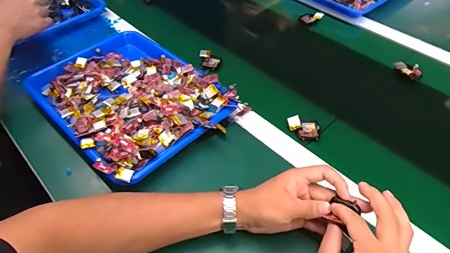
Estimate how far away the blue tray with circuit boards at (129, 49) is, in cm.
61.1
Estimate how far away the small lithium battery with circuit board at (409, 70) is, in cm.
68.9
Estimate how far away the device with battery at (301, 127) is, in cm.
57.5
